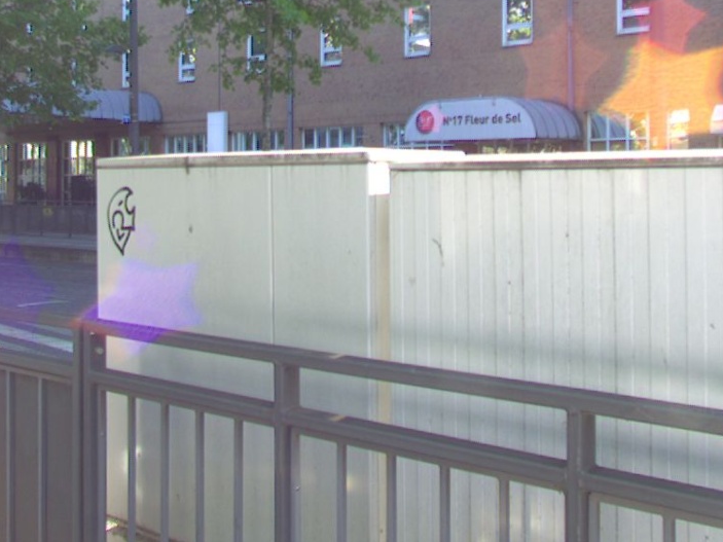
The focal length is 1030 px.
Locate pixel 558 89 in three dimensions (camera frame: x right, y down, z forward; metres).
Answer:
(5.98, -5.38, 31.44)

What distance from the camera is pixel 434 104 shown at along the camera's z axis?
101 ft

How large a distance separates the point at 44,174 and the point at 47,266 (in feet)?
95.7

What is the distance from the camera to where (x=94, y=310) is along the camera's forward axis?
1345 cm

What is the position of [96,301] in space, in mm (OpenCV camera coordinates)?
(-3796, 436, 14501)

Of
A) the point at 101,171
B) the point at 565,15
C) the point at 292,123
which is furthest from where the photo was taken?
the point at 292,123

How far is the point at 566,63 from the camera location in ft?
103

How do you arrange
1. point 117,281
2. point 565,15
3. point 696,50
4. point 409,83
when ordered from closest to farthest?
point 117,281, point 696,50, point 565,15, point 409,83

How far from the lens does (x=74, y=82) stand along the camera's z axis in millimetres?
30290

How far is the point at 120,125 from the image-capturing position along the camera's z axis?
2427 cm

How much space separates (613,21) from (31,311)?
21.9 meters

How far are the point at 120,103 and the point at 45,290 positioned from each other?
356 inches

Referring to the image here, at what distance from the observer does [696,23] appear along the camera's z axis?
28.7 m

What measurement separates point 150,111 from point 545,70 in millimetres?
18414

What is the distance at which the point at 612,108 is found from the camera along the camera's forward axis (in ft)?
99.9

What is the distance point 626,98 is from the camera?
3014cm

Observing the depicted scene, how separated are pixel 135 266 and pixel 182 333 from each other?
9.08 m

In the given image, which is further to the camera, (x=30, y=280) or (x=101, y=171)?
(x=30, y=280)

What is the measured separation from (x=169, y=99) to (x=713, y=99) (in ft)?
75.0

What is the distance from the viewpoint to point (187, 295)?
51.4ft

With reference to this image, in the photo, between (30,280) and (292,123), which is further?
(292,123)

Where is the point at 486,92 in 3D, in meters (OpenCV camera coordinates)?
(4.00, -5.61, 32.99)
